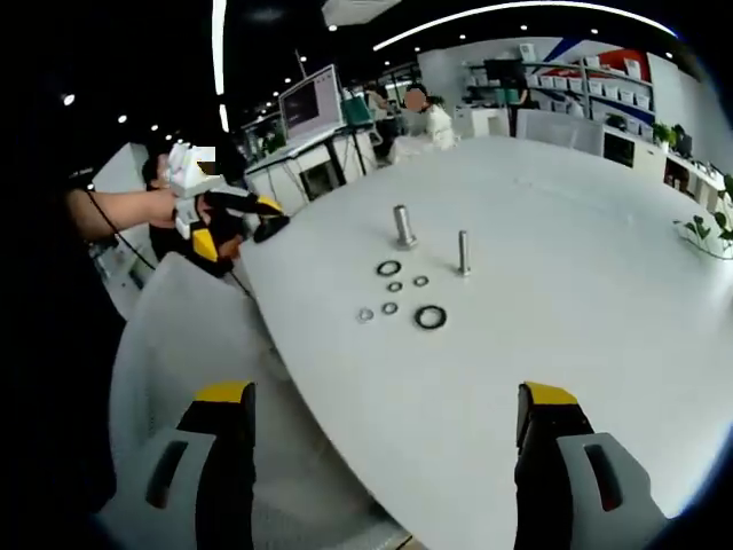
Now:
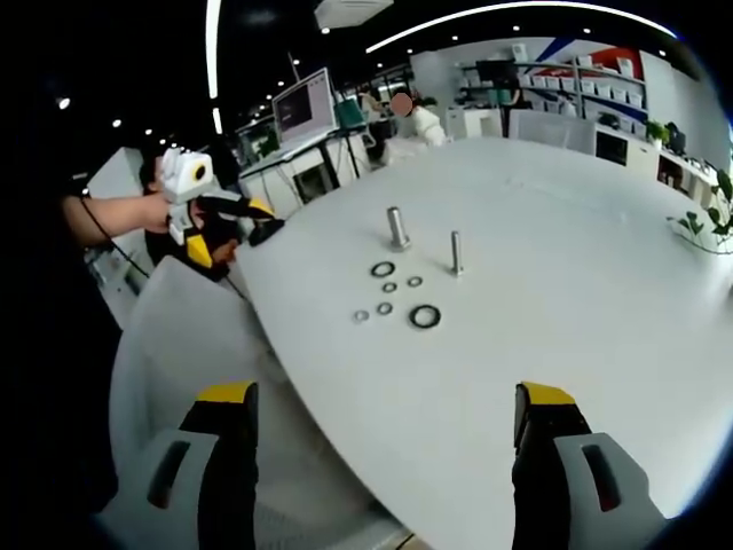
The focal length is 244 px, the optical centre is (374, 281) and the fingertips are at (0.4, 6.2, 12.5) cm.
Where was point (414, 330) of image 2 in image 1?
[419, 330]
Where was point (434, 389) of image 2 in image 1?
[438, 391]
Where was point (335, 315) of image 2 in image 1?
[340, 314]
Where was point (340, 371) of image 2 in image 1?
[343, 371]
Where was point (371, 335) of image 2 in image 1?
[376, 334]
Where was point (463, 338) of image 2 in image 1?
[468, 340]
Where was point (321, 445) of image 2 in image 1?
[322, 445]
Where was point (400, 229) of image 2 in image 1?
[406, 228]
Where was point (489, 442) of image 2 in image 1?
[492, 448]
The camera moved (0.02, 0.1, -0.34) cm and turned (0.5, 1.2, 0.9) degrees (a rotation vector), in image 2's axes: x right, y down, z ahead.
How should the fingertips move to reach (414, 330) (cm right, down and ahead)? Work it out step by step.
Match in image 1: (419, 330)
Lens distortion: small
With the camera's turn undone = (419, 330) rotated by (-0.5, -1.2, -0.9) degrees = (415, 331)
Shift in x = 415 - 414 = 1 px, too small to triangulate
Depth ≈ 24.9 cm
Right of the camera = (x - centre x) * depth / focal length = (414 - 374) * 24.9 / 244 = 4.1 cm
Down from the camera = (y - centre y) * depth / focal length = (330 - 281) * 24.9 / 244 = 5.0 cm
From the fingertips = (right, down, depth) - fingertips = (4.1, 5.0, 24.9) - (0.4, 6.2, 12.5) = (3.7, -1.2, 12.4) cm
Would closing now pinch that exact spot? no
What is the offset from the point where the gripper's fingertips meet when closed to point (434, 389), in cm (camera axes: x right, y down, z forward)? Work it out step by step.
Match in image 1: (438, 391)
Lens distortion: small
With the camera's turn undone = (438, 391) rotated by (-0.5, -1.2, -0.9) degrees = (435, 392)
Shift in y = 392 - 389 = 3 px, too small to triangulate
Depth ≈ 19.4 cm
Right of the camera ≈ 5.2 cm
Down from the camera ≈ 9.4 cm
From the fingertips = (right, down, depth) - fingertips = (5.2, 9.4, 19.4) - (0.4, 6.2, 12.5) = (4.8, 3.2, 6.9) cm
Would closing now pinch that exact spot? no
